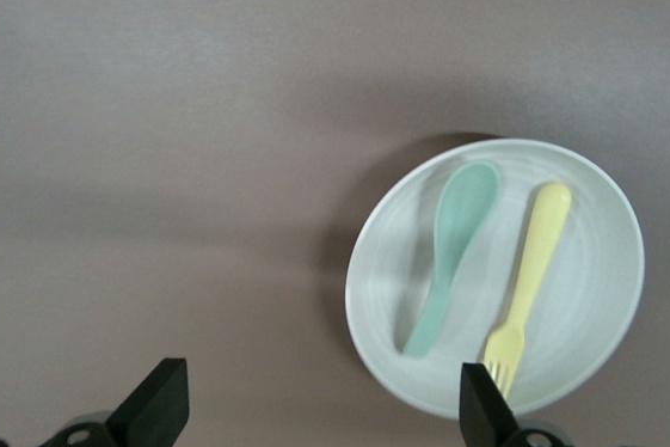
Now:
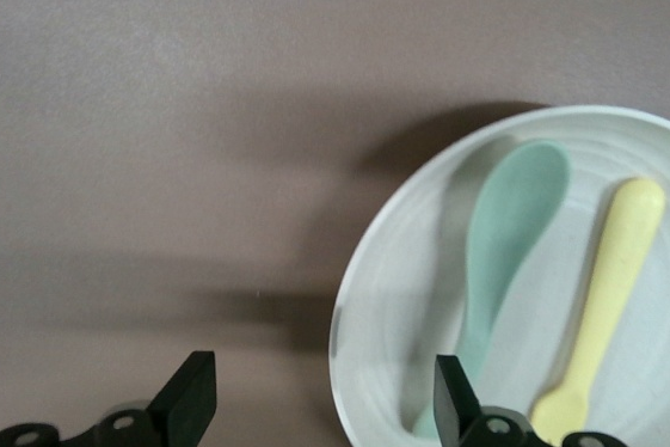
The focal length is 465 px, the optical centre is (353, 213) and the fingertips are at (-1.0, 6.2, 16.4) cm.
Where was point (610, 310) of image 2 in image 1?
[536, 272]
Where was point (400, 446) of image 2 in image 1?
[394, 361]
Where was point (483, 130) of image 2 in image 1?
[443, 154]
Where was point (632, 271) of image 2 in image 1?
[550, 246]
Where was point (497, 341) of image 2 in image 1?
[459, 292]
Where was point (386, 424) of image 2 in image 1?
[384, 346]
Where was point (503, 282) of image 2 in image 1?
[457, 256]
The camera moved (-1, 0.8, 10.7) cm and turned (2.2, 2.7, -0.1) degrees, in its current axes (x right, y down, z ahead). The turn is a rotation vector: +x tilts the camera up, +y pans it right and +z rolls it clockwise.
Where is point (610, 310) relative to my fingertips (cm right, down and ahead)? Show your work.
Match in image 1: (536, 272)
Lens distortion: small
Corrected for the turn = (536, 272) rotated by (-2.2, -2.7, 0.1) degrees = (512, 289)
Shift in x = 512 - 610 = -98 px
Pixels from centre = 512 - 353 = 159 px
Depth = (focal length * move right - pixels from centre * move ahead) / shift = (465 * (-1) - 159 * 10.7) / (-98) = (-465 - 1701.3) / (-98) = -2166.3 / (-98) = 22.1 cm
Right of the camera = (x - centre x) * depth / focal length = (610 - 353) * 22.1 / 465 = 12.2 cm
Down from the camera = (y - centre y) * depth / focal length = (310 - 213) * 22.1 / 465 = 4.6 cm
Offset = (right, down, depth) - fingertips = (12.2, 4.6, 22.1) - (-1.0, 6.2, 16.4) = (13.2, -1.6, 5.7) cm
Between the fingers? no
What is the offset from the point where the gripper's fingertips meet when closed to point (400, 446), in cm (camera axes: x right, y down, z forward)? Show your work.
Match in image 1: (394, 361)
Lens distortion: small
Corrected for the turn = (394, 361) rotated by (-2.2, -2.7, 0.1) degrees = (372, 380)
Shift in y = 380 - 446 = -66 px
Pixels from centre = 380 - 213 = 167 px
Depth = (focal length * move down - pixels from centre * move ahead) / shift = (465 * 0.8 - 167 * 10.7) / (-66) = (372 - 1786.9) / (-66) = -1414.9 / (-66) = 21.4 cm
Right of the camera = (x - centre x) * depth / focal length = (400 - 353) * 21.4 / 465 = 2.2 cm
Down from the camera = (y - centre y) * depth / focal length = (446 - 213) * 21.4 / 465 = 10.7 cm
Offset = (right, down, depth) - fingertips = (2.2, 10.7, 21.4) - (-1.0, 6.2, 16.4) = (3.2, 4.5, 5.0) cm
Between the fingers? no
